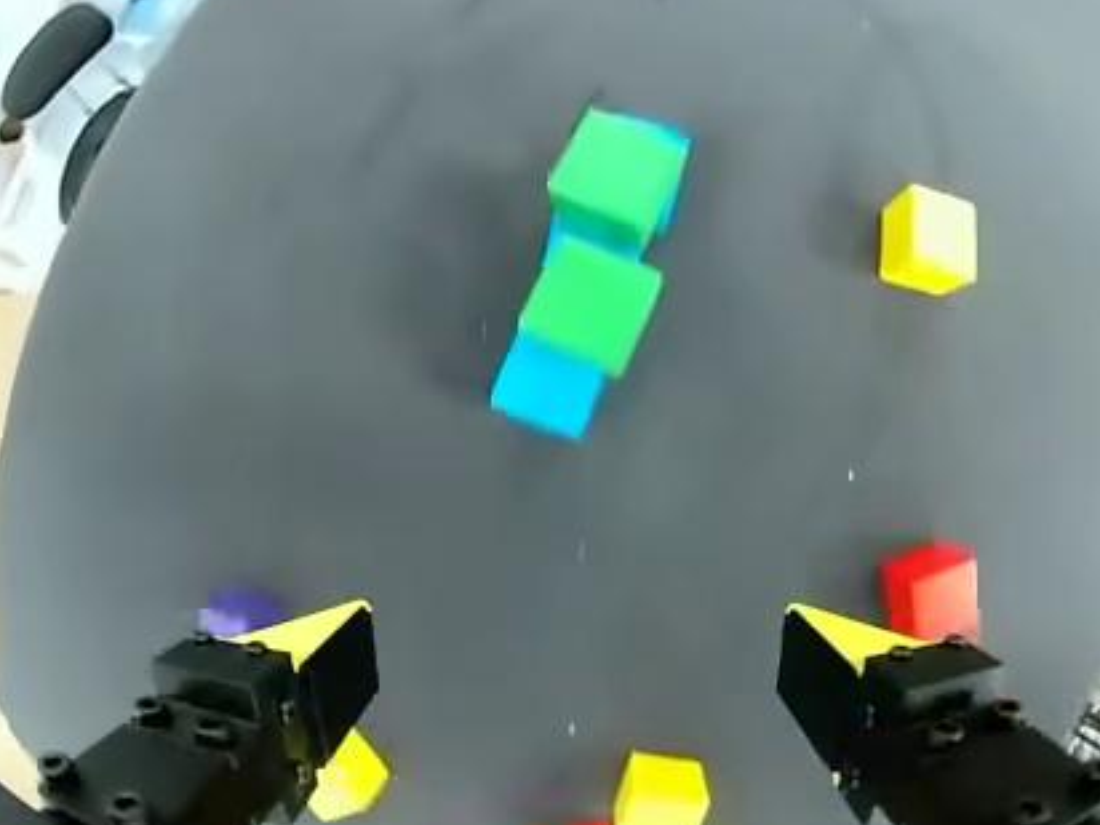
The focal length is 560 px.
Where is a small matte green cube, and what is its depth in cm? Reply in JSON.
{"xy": [588, 308], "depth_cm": 15.1}
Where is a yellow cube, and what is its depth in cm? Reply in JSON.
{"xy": [666, 796], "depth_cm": 17.0}
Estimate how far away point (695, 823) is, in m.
0.167
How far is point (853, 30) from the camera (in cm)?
20.4
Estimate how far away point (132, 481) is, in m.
0.228
